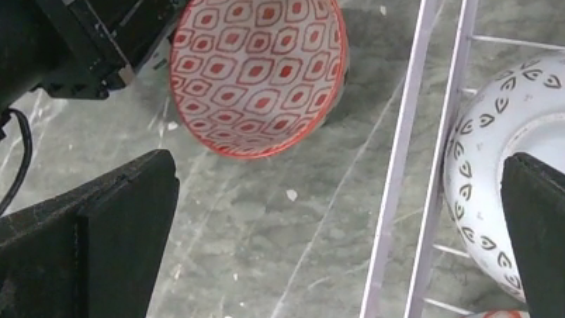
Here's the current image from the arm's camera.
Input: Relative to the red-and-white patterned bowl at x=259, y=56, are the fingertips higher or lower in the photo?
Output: lower
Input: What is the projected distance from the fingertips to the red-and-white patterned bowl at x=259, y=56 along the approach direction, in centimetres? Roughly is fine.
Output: 17
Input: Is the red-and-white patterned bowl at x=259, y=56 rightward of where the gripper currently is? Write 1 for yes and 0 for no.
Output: 0
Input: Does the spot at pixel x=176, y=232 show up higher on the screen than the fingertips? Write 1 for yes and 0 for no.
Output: 0
